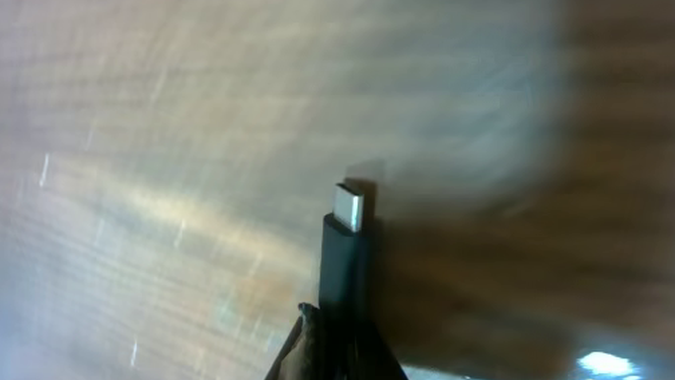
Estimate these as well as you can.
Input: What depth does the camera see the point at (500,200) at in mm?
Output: 76
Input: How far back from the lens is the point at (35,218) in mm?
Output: 147
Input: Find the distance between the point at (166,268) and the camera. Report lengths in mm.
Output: 124
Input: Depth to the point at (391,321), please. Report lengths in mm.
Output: 95
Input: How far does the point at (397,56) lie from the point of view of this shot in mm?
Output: 75
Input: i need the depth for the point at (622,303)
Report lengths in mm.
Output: 72
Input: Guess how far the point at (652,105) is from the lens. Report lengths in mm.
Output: 61
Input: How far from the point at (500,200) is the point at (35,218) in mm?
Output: 148
